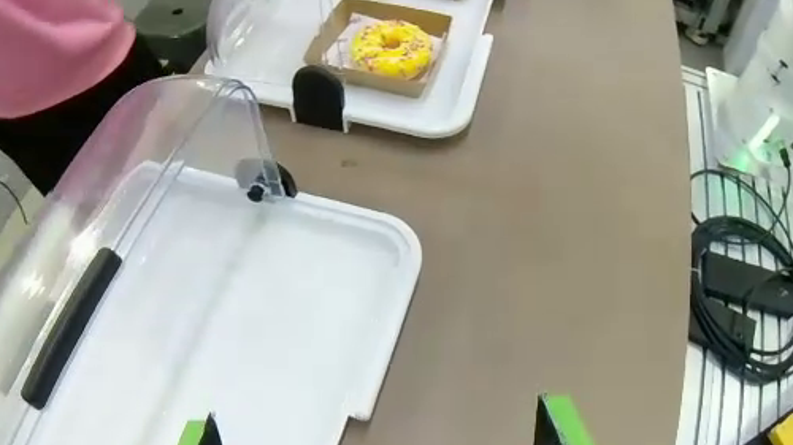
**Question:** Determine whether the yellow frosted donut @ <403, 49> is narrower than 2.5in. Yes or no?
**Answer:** no

